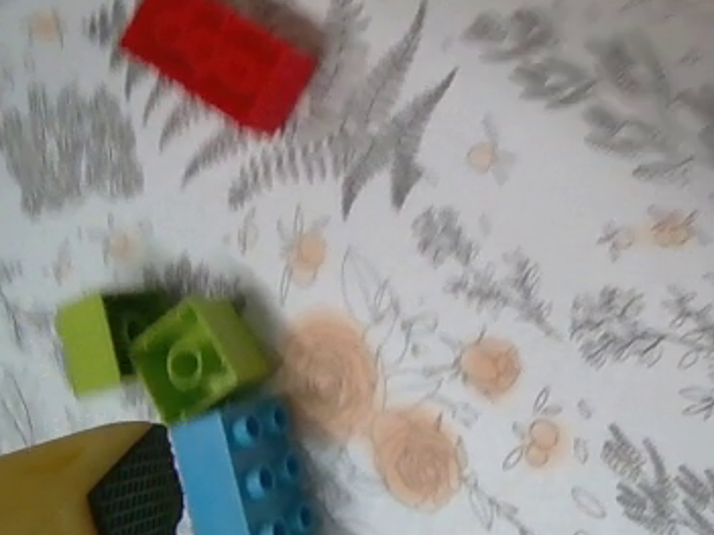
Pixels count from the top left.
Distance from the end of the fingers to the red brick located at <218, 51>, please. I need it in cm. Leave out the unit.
20.8
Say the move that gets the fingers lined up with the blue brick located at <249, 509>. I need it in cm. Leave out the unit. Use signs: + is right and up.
(-6.5, -12.4)
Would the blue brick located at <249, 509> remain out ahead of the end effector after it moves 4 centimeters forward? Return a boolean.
true
